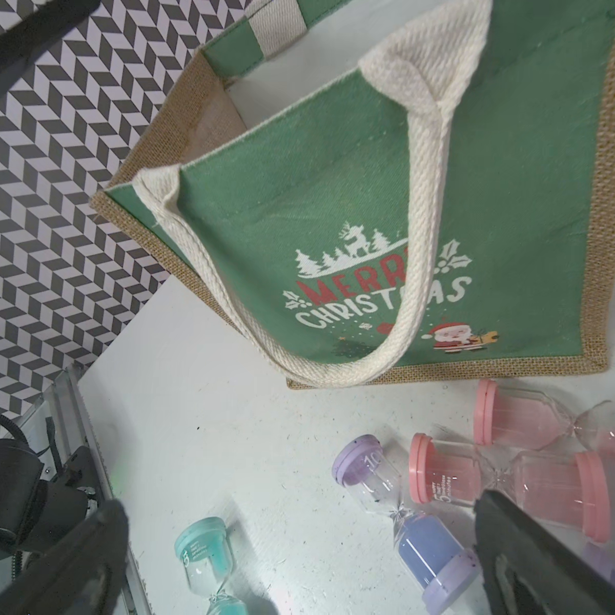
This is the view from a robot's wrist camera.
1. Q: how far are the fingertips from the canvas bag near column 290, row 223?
0.117 metres
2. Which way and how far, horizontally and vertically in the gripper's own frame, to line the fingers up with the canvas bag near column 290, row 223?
0.004 metres right and 0.054 metres up
